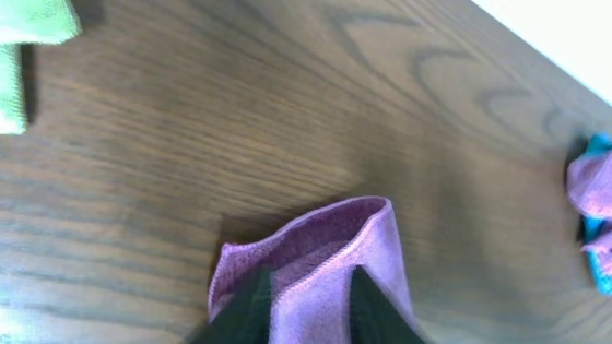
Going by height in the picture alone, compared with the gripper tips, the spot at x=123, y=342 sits lower.
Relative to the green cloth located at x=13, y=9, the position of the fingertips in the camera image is lower.
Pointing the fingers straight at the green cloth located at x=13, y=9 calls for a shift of 12.0 centimeters left and 6.3 centimeters up.
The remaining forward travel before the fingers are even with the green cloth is 8.5 centimeters.
